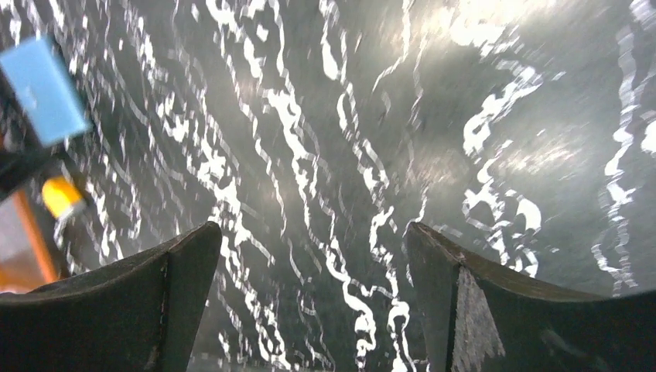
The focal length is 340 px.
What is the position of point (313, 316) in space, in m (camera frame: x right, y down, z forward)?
(-0.017, 0.143, 0.377)

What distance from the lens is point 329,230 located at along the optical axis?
1.069ft

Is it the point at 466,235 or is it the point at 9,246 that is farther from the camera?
the point at 9,246

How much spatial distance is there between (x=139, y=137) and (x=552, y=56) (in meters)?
0.391

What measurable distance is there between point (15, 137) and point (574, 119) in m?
0.645

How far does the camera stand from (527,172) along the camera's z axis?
243 millimetres

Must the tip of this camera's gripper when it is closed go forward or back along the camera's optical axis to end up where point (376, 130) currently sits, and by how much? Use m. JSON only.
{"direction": "forward", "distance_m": 0.124}

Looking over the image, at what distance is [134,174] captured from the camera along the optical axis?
399 millimetres

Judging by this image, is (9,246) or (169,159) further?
(9,246)

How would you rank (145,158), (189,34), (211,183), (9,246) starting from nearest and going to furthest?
(189,34) → (211,183) → (145,158) → (9,246)

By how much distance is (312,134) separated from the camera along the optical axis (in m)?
0.295

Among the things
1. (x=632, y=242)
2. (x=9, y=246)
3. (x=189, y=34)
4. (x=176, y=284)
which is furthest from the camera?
(x=9, y=246)

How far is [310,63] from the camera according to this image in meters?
0.273

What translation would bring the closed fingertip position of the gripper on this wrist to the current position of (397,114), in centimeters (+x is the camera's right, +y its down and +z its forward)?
(6.1, -7.6, 11.3)

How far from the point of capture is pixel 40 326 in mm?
55

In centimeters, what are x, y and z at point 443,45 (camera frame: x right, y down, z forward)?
(8.0, -10.1, 23.3)

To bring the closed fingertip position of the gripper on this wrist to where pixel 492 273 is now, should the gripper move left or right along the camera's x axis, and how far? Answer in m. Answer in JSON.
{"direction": "right", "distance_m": 0.050}

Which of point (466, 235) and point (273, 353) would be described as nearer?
point (466, 235)

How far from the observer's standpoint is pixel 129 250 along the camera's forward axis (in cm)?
46.0

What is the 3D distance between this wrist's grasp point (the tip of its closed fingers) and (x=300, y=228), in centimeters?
19.1

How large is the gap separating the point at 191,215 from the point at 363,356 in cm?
25.3

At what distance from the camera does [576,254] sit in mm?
251

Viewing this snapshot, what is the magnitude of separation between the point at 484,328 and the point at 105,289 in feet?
0.283

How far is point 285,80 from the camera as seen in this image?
11.25 inches

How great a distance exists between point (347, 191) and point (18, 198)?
19.44 inches

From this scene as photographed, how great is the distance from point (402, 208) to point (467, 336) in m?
0.206

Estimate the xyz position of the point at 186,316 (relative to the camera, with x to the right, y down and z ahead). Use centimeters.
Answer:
(-4.8, 4.2, 11.1)
